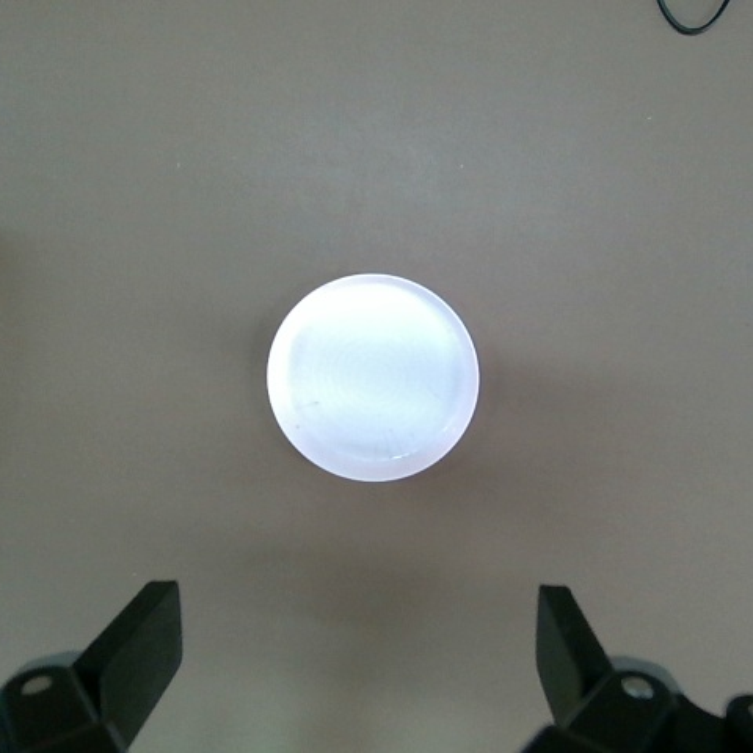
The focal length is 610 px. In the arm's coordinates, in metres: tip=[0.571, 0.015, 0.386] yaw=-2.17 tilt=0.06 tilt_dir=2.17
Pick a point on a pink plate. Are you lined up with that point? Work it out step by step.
Pink plate: pixel (371, 377)
Going straight down, the gripper lands at: (399, 371)
Error right in the image: about -0.025 m
Error up in the image: about -0.006 m
Image right, in the arm's axes = (cos(yaw), sin(yaw)) = (cos(-2.17), sin(-2.17)) = (-0.564, -0.826)
Image up, in the arm's axes = (-sin(yaw), cos(yaw)) = (0.826, -0.564)
Move = error right * image right + error up * image up = -0.025 * (-0.564, -0.826) + (-0.006) * (0.826, -0.564) = (0.009, 0.024) m
Goal = tip + move = (0.571, 0.015) + (0.009, 0.024) = (0.580, 0.039) m
Distance to move = sqrt(0.009^2 + 0.024^2) = 0.026 m
Lined up (within 0.02 m)? 0.026 >= 0.02, so no
